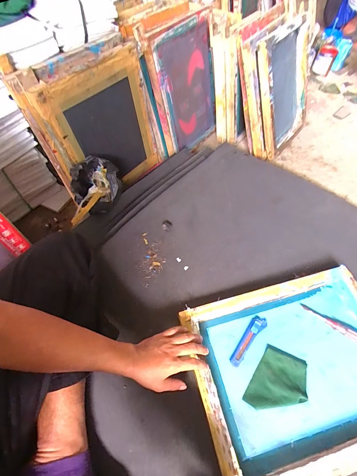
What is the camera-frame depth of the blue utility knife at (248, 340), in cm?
57.2
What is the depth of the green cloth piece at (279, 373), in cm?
52.1
